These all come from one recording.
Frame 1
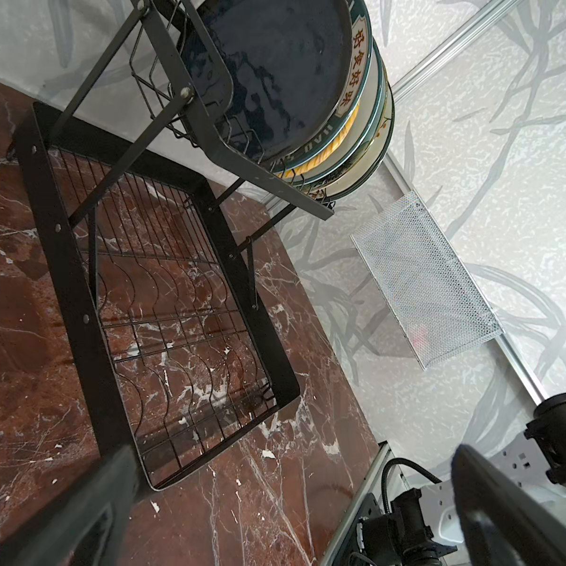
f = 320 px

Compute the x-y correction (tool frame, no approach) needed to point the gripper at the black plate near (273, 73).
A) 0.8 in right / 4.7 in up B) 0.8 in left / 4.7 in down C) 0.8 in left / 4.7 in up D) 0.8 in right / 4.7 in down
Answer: C
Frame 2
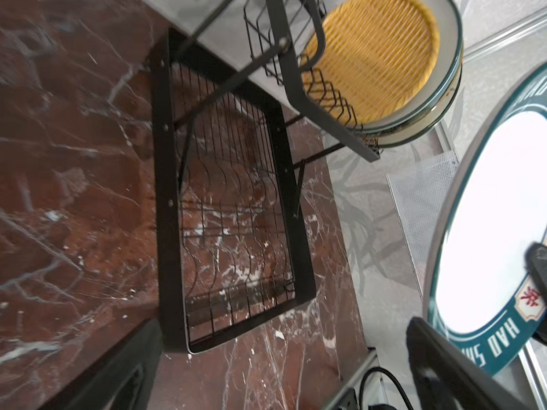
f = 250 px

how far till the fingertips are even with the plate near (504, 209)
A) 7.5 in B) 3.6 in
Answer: B
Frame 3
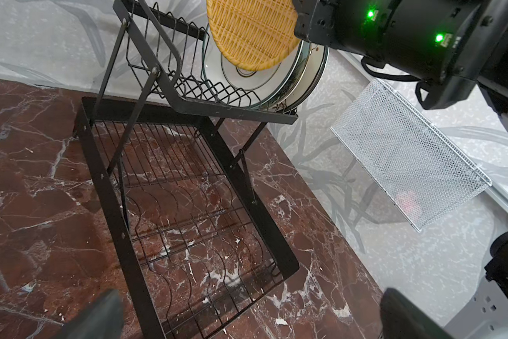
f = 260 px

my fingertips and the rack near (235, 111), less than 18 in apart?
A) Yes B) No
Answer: A
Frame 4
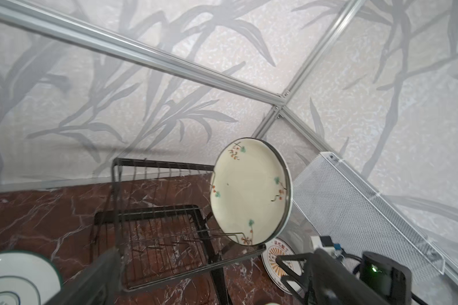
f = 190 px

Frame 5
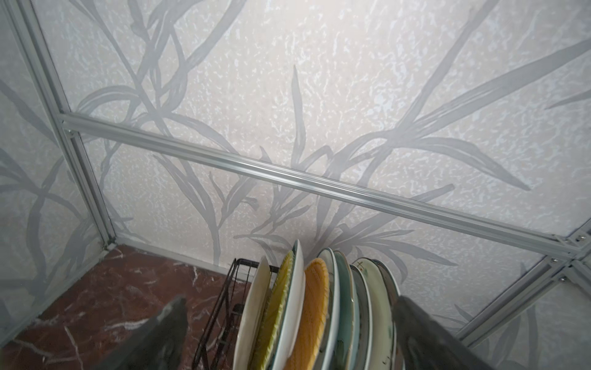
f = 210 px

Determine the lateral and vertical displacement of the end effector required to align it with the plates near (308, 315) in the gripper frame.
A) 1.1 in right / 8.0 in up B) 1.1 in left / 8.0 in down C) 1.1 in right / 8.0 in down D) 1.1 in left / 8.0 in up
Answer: C
